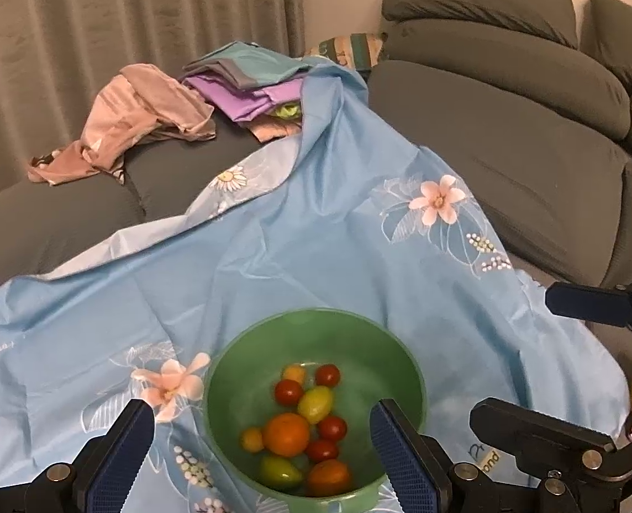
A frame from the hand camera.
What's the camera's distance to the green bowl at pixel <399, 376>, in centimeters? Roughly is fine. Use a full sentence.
Measured from the camera, the green bowl at pixel <399, 376> is 33 cm away.
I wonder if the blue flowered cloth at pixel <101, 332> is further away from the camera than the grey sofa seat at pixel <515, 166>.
No
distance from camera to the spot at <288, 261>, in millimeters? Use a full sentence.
The range from the camera to the spot at <288, 261> is 556 mm.
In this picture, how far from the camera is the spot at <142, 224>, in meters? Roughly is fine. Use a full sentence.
Relative to the camera, the spot at <142, 224> sits at a depth of 0.54 m.
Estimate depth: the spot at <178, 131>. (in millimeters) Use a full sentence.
The distance from the camera to the spot at <178, 131> is 578 mm.
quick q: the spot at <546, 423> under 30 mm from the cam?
No
